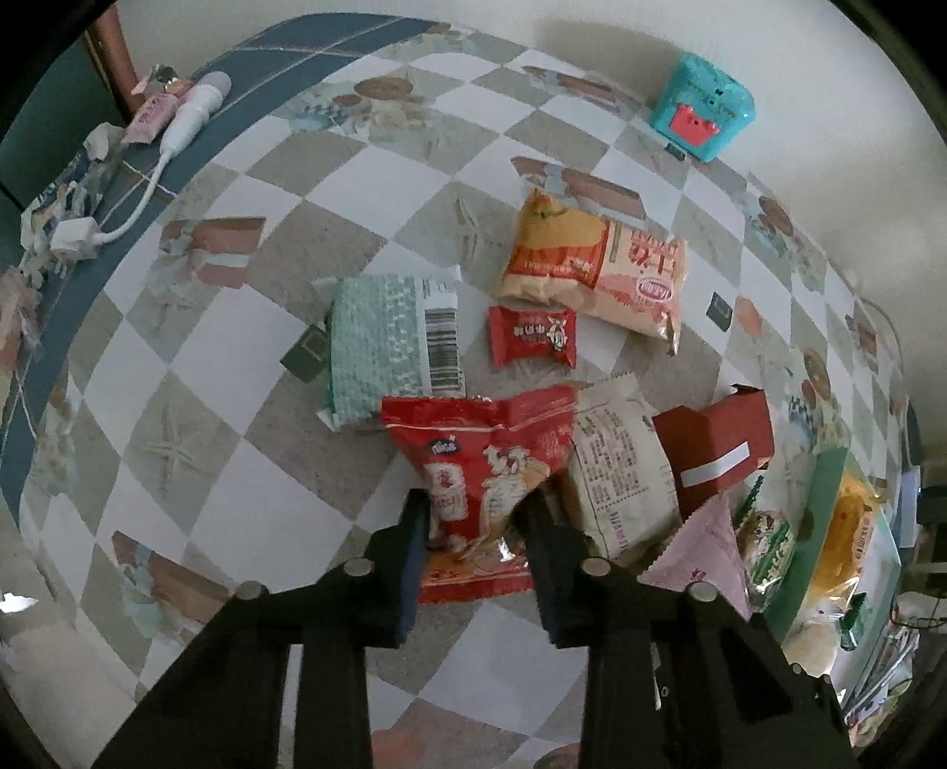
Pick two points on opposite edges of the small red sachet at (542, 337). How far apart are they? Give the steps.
Real size ≈ 4.1 cm
Endpoints: (488, 337), (576, 337)
Size in pixels = 576 − 488 = 88 px
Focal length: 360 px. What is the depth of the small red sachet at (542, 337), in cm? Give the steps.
Depth = focal length × real size ÷ size in pixels = 360 × 4.1 ÷ 88 = 16.8 cm
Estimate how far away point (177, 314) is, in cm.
15.1
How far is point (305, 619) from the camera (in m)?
0.063
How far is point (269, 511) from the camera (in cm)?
14.0
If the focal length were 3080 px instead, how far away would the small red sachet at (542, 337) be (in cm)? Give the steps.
Depth = focal length × real size ÷ size in pixels = 3080 × 4.1 ÷ 88 = 143.5 cm
